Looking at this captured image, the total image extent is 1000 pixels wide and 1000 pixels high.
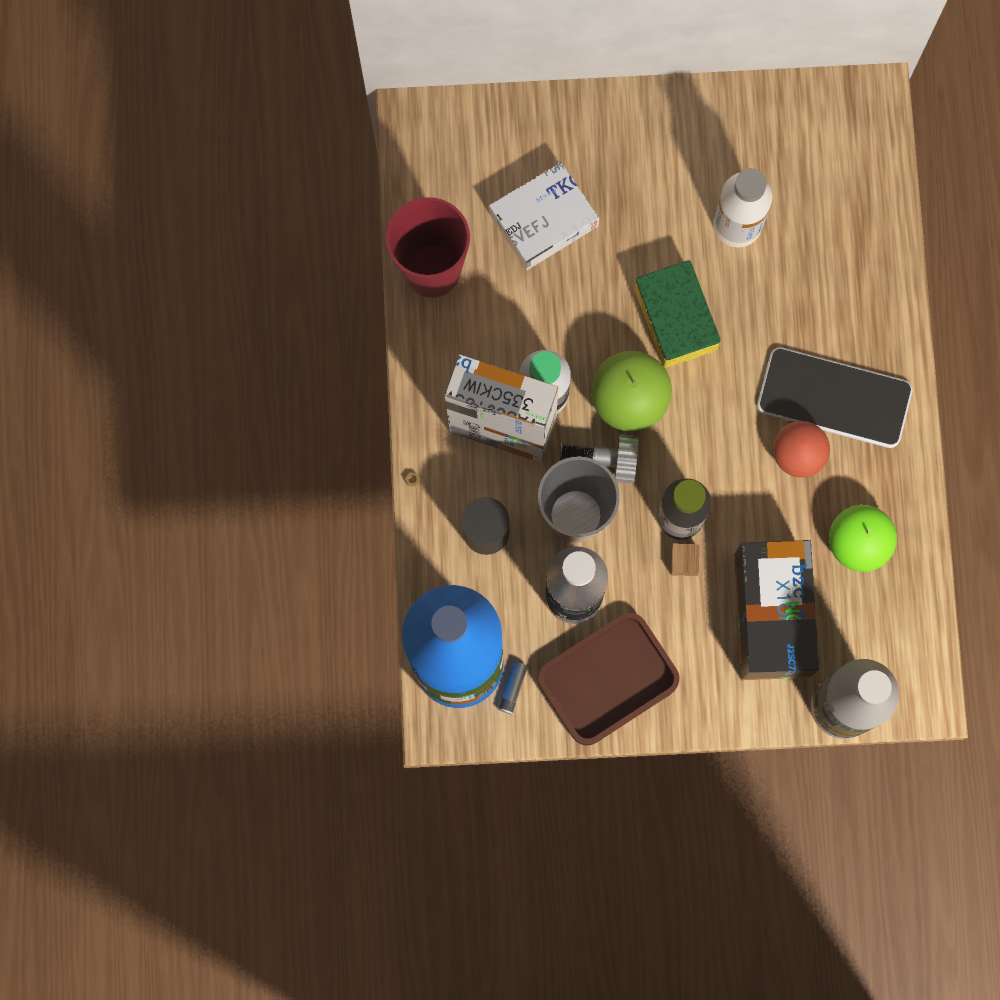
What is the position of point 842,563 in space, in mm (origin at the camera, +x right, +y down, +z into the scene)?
(334, 62, 2130)

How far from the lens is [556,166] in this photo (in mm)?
2211

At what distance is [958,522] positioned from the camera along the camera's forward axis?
9.139ft

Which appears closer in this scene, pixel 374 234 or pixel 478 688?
pixel 478 688

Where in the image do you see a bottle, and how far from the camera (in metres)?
(575, 584), 1.984 metres

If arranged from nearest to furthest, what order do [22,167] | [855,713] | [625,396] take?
1. [855,713]
2. [625,396]
3. [22,167]

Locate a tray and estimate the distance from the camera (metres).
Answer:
[608, 679], 2.140 metres

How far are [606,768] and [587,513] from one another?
0.650m

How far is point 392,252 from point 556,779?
873 millimetres

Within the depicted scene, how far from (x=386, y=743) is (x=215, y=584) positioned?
29.8 centimetres

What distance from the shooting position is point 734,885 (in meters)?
2.704

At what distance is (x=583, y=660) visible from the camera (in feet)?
7.032

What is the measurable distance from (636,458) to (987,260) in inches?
36.02

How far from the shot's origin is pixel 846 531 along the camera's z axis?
83.14 inches

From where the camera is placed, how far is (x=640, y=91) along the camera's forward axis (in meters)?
2.254

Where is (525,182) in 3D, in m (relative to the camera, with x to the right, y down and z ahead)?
(0.026, -0.326, 2.237)

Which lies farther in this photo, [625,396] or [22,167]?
[22,167]

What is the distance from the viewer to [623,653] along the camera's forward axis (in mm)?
2144

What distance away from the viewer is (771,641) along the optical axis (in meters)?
2.075
